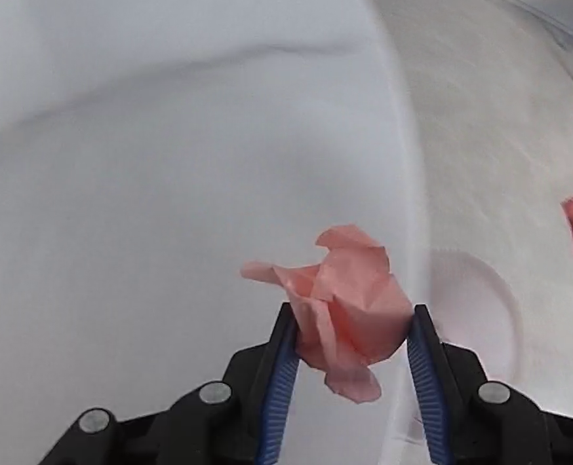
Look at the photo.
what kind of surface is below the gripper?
A smooth white surface with a curved edge, with a paler beige floor-like area beyond it.

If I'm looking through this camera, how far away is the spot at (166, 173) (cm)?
23.1 centimeters

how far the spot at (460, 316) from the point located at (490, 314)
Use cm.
6.5 centimeters

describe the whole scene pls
A two-fingered gripper with black and blue fingers is holding a crumpled piece of pink paper over a smooth white surface. The surface has a curved edge on the right, with a light beige area and a pale round shape beyond it. A bit of something red shows at the right edge of the view.

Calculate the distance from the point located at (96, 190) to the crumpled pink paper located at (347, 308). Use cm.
17.9 centimeters

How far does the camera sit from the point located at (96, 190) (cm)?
22.3 centimeters

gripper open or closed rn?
Partly closed, gripping something

